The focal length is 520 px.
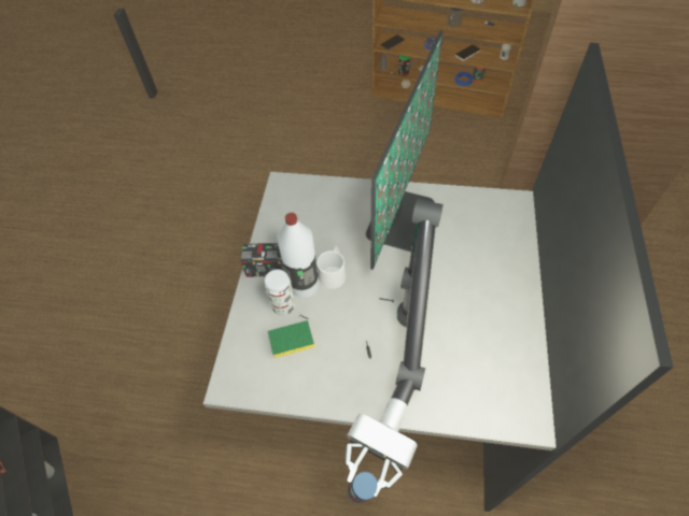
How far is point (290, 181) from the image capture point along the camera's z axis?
1721mm

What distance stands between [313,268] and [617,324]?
734 millimetres

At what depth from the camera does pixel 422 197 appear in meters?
1.65

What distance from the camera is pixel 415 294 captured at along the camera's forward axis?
1.16 meters

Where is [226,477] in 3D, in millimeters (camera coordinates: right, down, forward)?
(-468, 874, 2057)

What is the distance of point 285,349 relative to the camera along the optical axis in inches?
53.26

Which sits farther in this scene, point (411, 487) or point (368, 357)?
point (411, 487)

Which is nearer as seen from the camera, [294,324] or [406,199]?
[294,324]

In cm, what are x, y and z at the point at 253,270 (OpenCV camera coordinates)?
(-26.0, 3.5, 148.3)

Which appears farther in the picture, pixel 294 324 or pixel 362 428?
pixel 294 324

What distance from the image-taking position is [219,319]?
8.055 ft

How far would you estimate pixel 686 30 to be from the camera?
164.5cm

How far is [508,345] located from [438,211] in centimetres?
46.4

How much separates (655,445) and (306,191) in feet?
5.62

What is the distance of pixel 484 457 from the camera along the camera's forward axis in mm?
2033

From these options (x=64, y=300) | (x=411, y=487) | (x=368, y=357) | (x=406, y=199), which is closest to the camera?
(x=368, y=357)

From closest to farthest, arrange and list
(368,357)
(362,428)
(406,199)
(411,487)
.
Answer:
(362,428) → (368,357) → (406,199) → (411,487)

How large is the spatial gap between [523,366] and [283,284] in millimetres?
651

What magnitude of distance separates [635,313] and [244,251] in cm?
98.3

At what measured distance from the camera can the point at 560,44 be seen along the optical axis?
1.74m

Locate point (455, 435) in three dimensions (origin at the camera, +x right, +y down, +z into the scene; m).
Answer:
(0.268, 0.429, 1.247)

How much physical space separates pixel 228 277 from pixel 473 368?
1.56 meters

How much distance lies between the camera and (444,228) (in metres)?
1.59
